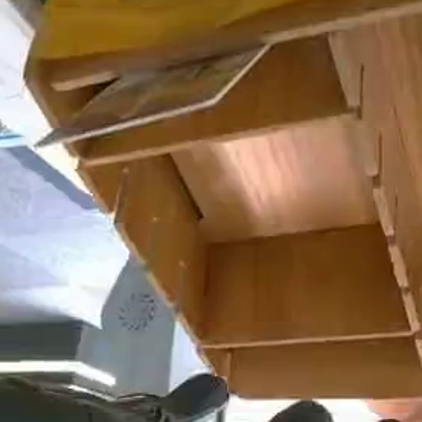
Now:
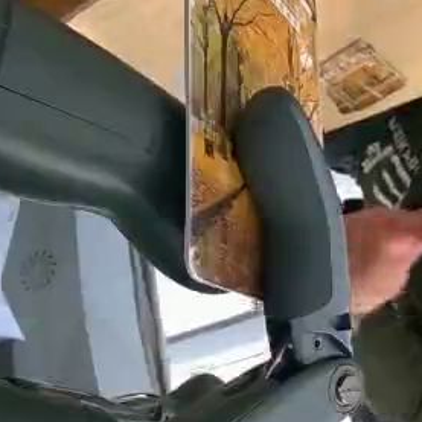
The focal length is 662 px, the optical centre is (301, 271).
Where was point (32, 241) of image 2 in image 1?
[138, 285]
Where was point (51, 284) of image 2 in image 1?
[144, 325]
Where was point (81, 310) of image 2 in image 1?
[166, 358]
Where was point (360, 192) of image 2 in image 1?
out of view
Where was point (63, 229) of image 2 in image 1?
hidden
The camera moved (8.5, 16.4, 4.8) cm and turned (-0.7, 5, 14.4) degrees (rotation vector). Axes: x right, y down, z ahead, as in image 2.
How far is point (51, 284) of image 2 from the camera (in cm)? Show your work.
Match in image 1: (144, 325)
Lens distortion: small
Corrected for the turn = (144, 325) rotated by (0.7, -5, -14.4) degrees = (100, 364)
Disparity in y = 364 - 284 = 80 px
Pixels from centre = 364 - 271 = 93 px
Depth = (focal length · move down - pixels from centre · move ahead) / disparity = (662 · 16.4 - 93 · 4.8) / 80 = (10856.8 - 446.4) / 80 = 10410.4 / 80 = 130.1 cm
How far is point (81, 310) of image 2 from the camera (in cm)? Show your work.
Match in image 1: (166, 358)
Lens distortion: small
Corrected for the turn = (166, 358) rotated by (0.7, -5, -14.4) degrees = (131, 390)
Disparity in y = 390 - 310 = 80 px
Pixels from centre = 390 - 271 = 119 px
Depth = (focal length · move down - pixels from centre · move ahead) / disparity = (662 · 16.4 - 119 · 4.8) / 80 = (10856.8 - 571.2) / 80 = 10285.6 / 80 = 128.6 cm
